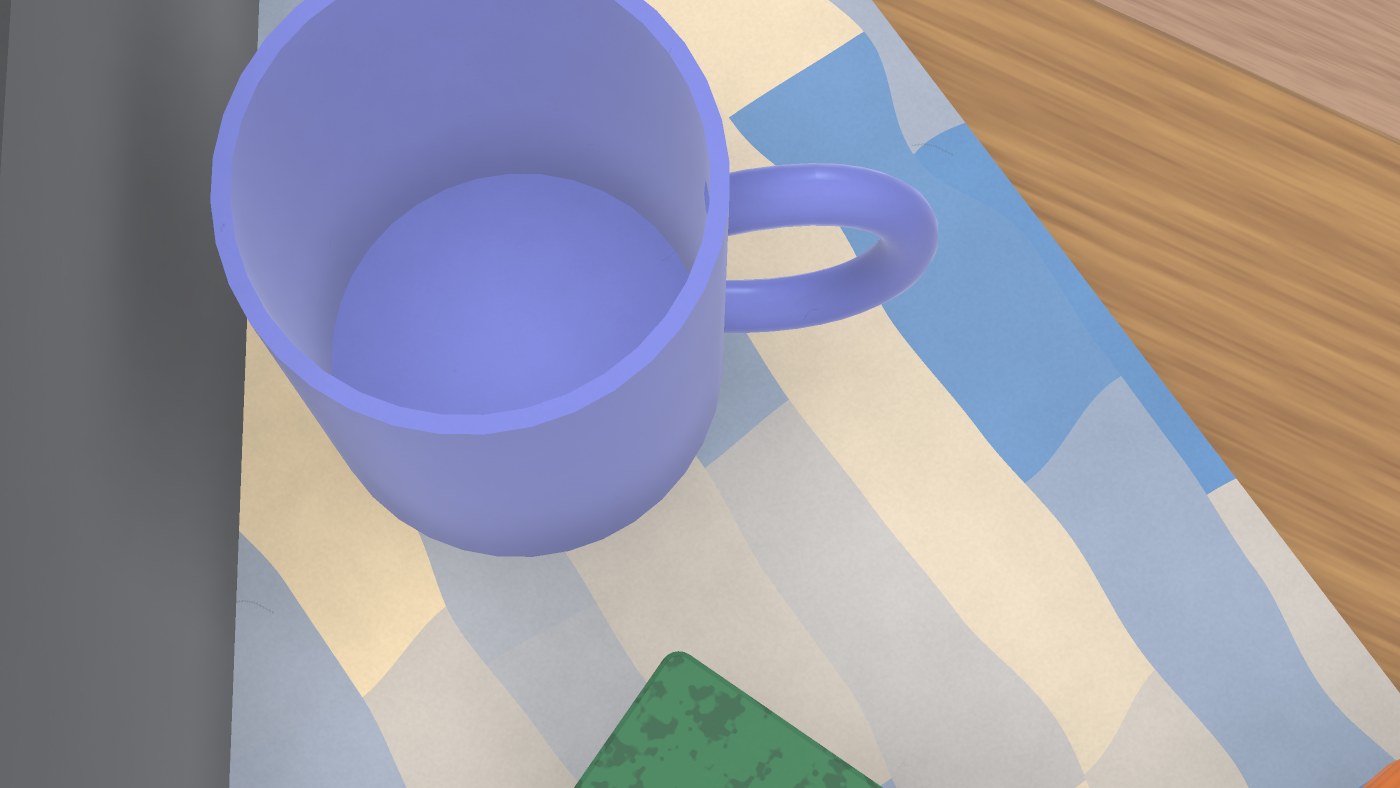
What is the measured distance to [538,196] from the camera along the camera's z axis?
1.592 ft

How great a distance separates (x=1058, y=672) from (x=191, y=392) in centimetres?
17.0

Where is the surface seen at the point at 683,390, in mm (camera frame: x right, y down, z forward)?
(-3, -1, 409)

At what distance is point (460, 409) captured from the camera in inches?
18.71

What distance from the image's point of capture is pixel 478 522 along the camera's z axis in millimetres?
438

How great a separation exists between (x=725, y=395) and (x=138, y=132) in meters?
0.137

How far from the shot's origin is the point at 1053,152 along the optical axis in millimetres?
493

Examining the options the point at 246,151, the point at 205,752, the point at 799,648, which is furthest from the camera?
the point at 799,648

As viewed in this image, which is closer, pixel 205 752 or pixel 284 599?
pixel 205 752

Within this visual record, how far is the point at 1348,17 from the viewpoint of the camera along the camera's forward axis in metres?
1.164

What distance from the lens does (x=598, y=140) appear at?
0.455m

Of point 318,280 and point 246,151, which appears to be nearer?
point 246,151

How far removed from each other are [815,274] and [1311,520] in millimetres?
110

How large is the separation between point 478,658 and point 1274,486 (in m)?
0.158

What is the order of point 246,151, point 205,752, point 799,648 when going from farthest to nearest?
1. point 799,648
2. point 205,752
3. point 246,151

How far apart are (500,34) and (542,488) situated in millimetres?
77

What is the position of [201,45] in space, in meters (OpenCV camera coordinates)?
(-0.089, -0.062, 0.440)

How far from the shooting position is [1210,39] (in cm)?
116.1

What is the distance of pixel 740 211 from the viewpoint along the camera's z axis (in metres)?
0.390

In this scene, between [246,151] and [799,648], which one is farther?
[799,648]

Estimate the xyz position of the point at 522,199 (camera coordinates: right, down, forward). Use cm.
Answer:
(-3.5, -3.8, 48.5)

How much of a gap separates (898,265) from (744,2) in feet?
0.324

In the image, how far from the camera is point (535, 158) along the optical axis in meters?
0.477
